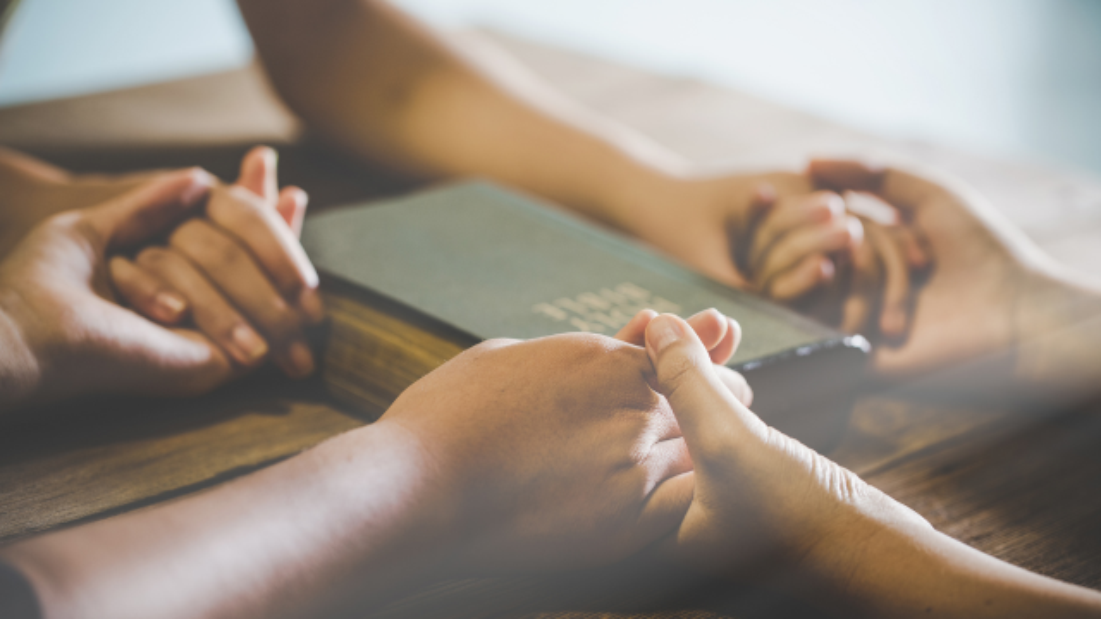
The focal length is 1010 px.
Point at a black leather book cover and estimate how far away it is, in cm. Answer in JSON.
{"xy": [556, 279], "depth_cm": 35.3}
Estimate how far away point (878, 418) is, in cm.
35.6
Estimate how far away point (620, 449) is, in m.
0.26
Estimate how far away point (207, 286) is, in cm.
34.8
